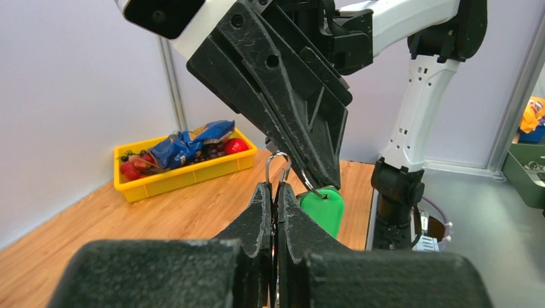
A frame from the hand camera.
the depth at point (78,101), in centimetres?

Its depth is about 71.2 cm.

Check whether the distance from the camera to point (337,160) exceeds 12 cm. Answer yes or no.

Yes

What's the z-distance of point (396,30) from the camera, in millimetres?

About 331 mm.

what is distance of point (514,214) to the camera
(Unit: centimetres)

60.2 cm.

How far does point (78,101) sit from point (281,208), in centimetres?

My estimate is 81.4 cm.

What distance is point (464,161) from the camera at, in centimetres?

About 77.4 cm.

